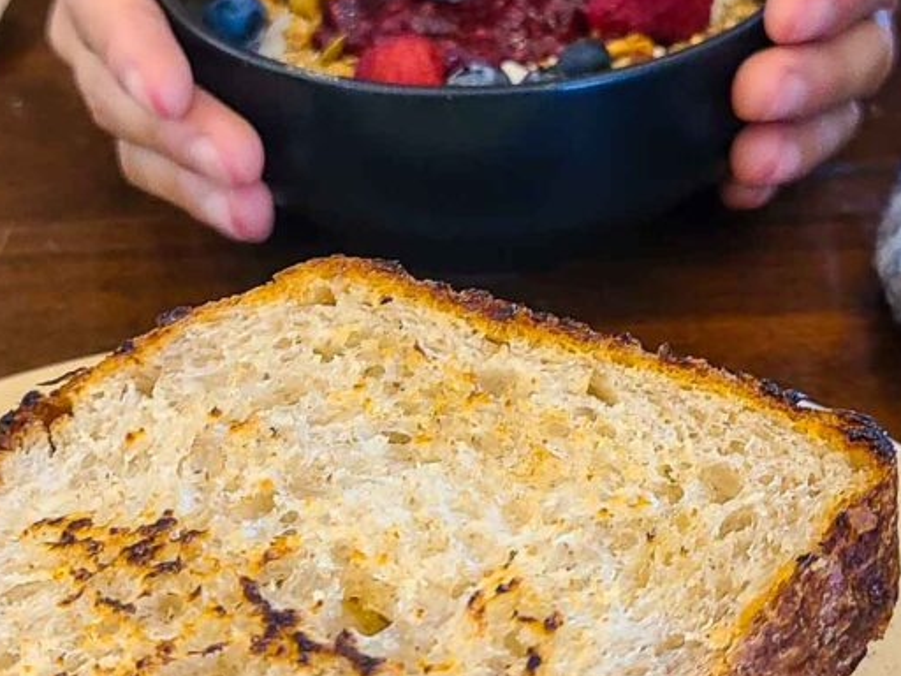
- pixel (342, 617) z-depth: 0.375 meters.
- depth to the black bowl located at (483, 131): 0.473 meters.
- straight-line distance pixel (238, 76) to the black bowl located at (483, 131): 0.048 meters.
- distance from camera to pixel (37, 226): 0.539 meters.
